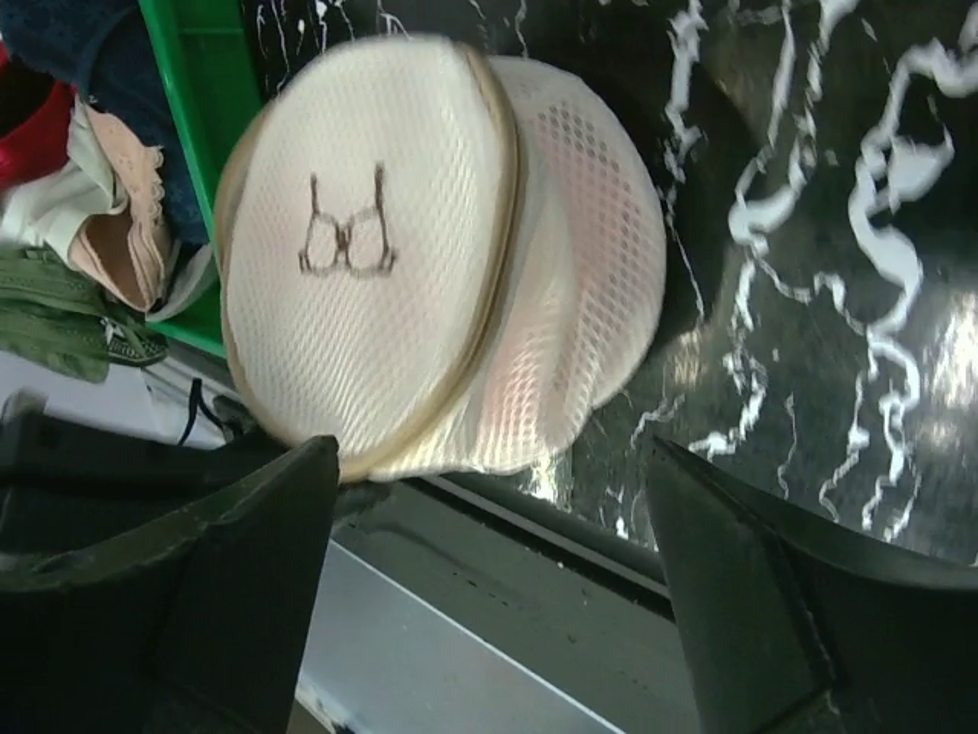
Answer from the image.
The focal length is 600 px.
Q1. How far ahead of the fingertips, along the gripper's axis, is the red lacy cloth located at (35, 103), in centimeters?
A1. ~28.0 cm

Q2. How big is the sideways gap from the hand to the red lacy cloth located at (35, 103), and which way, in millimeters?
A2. 278 mm to the left

